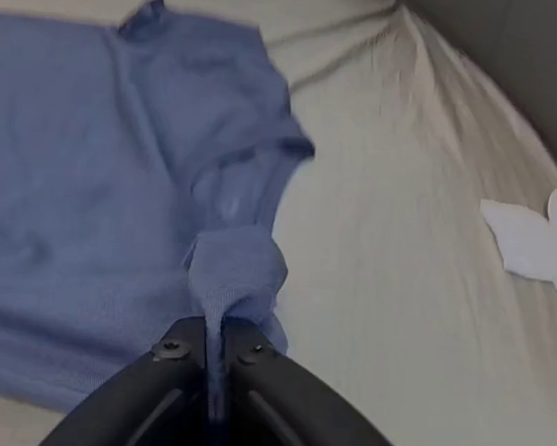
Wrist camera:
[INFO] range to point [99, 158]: 0.280 meters.
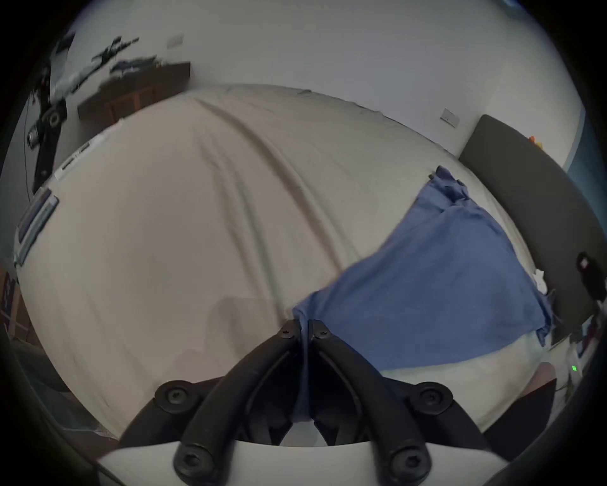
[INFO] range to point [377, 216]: 0.202 meters.
